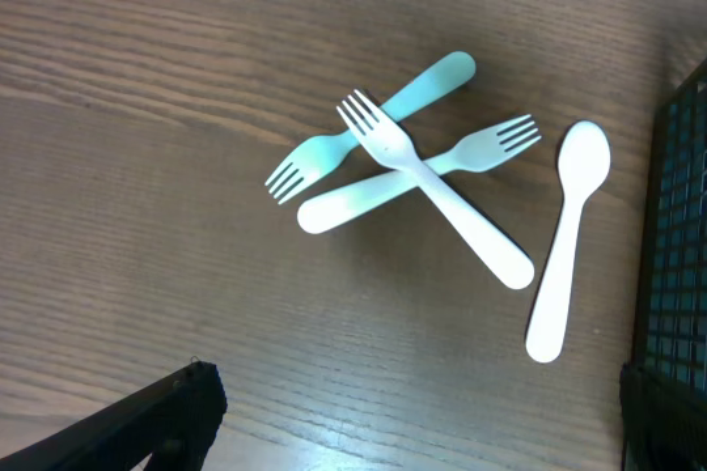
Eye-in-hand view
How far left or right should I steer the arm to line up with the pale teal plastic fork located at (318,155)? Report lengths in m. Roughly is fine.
0.06 metres to the left.
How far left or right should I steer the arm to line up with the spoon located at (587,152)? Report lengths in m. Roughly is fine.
0.11 metres to the right.
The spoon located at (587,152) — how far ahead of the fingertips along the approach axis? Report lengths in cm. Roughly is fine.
About 21 centimetres.
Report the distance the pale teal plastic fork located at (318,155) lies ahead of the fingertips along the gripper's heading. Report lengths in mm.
About 192 millimetres.
